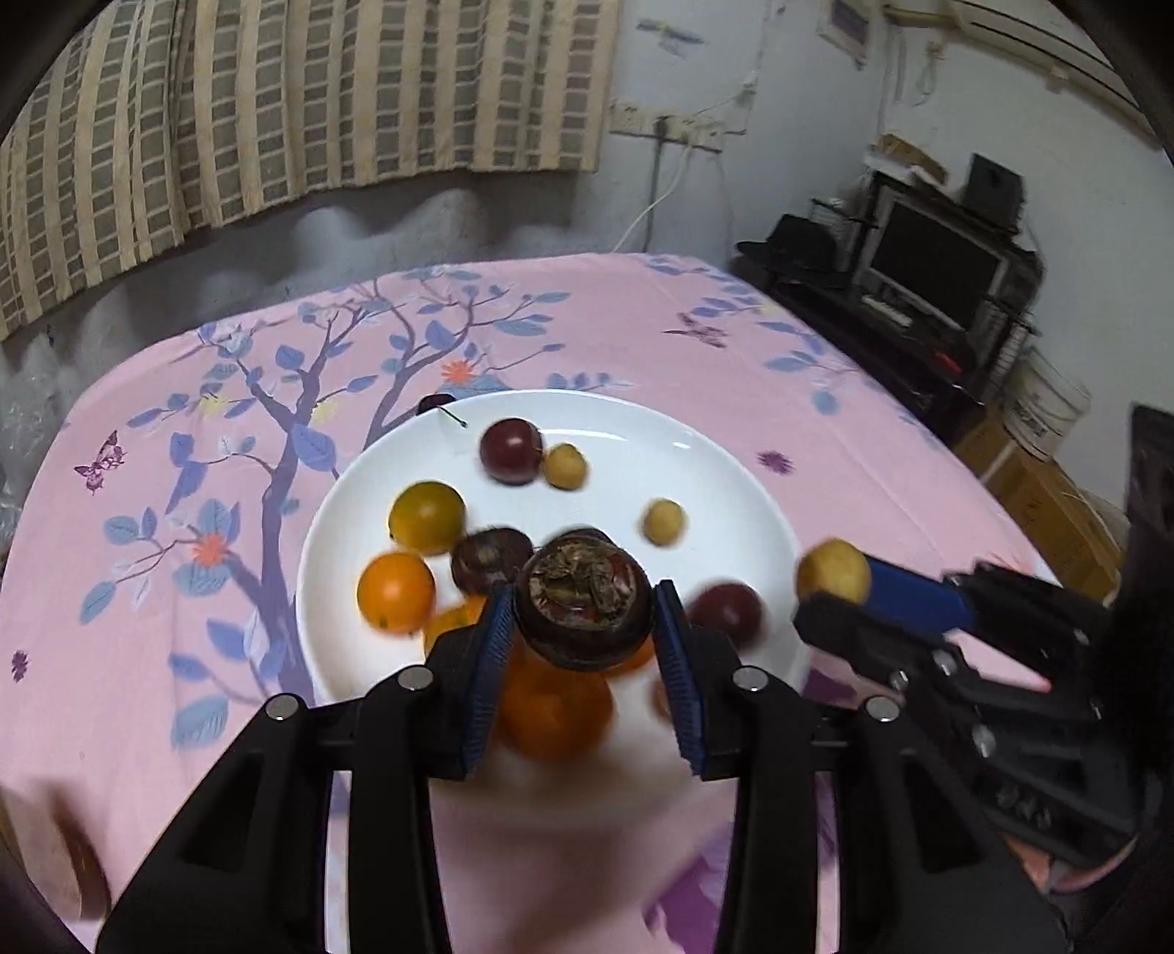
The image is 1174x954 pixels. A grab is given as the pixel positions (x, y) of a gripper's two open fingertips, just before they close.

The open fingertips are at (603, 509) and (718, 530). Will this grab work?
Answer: Yes

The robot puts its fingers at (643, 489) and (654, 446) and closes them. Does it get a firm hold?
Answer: No

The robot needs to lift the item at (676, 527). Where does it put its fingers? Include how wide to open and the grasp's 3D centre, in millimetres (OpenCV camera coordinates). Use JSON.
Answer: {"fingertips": [[632, 526], [689, 521]], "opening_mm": 35, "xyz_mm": [46, 23, 252]}

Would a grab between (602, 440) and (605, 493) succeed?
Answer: No

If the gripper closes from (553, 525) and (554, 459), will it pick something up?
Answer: No

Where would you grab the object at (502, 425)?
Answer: [[465, 453], [602, 471]]

